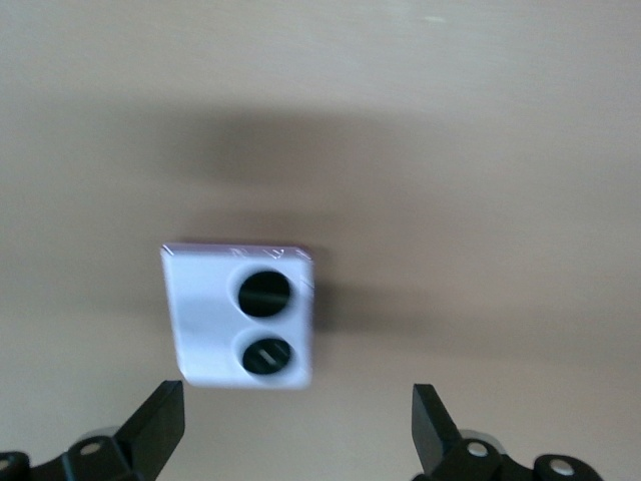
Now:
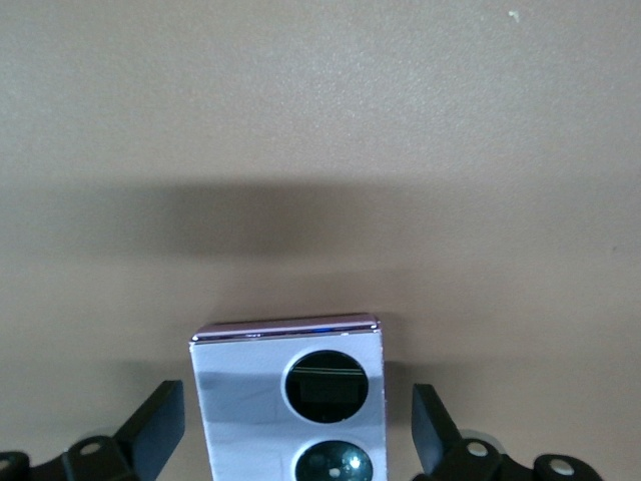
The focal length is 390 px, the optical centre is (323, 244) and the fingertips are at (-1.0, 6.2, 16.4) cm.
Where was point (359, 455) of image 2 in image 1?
[288, 348]
